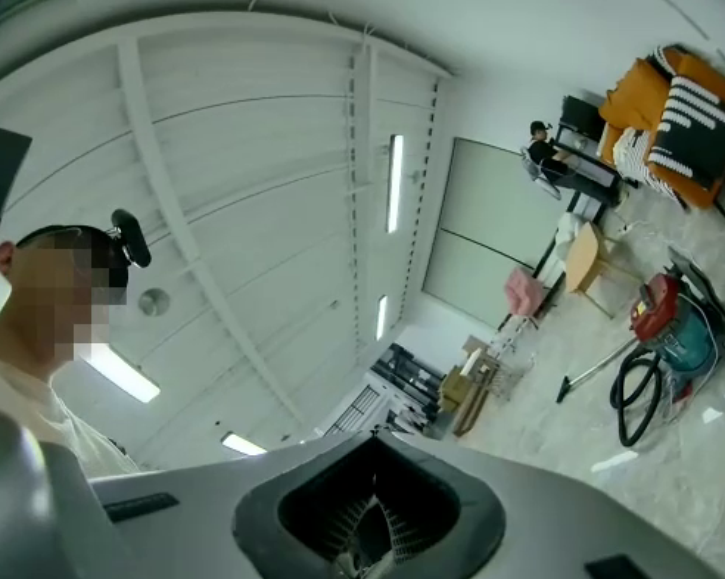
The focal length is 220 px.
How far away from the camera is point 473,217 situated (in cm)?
390.9

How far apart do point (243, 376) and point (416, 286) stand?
4.334 meters

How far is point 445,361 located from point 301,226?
5696 millimetres

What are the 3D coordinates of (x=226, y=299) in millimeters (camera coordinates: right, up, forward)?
(-1235, -62, 1865)

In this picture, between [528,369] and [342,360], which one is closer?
[528,369]

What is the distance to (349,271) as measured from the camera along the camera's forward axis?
129.33 inches

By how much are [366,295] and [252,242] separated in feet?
6.860

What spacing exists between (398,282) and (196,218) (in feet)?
13.406

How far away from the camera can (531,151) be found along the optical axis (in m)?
2.193

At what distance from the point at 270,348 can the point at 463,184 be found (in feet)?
13.436

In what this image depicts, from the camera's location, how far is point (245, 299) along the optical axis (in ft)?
6.702

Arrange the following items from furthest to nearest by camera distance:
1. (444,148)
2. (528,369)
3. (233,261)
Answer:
(444,148), (528,369), (233,261)

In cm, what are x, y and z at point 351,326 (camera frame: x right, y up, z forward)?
(-20.5, -66.8, 402.0)

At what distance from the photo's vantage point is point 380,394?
676.7cm

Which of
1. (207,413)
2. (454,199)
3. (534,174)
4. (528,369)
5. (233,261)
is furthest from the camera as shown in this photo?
(454,199)

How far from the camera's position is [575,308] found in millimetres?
2096

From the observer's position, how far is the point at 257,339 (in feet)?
7.697

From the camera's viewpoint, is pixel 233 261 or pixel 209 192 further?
pixel 233 261

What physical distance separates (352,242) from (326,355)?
1.956 meters

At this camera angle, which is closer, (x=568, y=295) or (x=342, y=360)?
(x=568, y=295)

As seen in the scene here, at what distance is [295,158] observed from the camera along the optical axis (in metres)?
1.873

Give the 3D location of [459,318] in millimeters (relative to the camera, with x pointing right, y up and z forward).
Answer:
(2362, -678, 5141)

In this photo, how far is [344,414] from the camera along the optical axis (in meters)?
6.664
